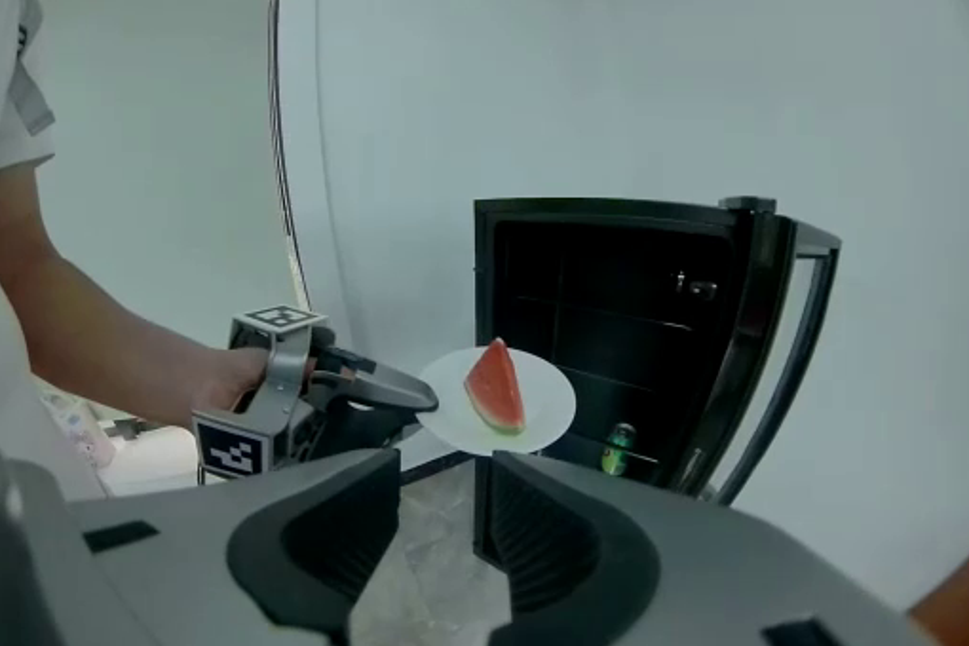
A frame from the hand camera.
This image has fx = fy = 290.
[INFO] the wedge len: 71 millimeters
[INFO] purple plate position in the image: not in the image
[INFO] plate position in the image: (540, 405)
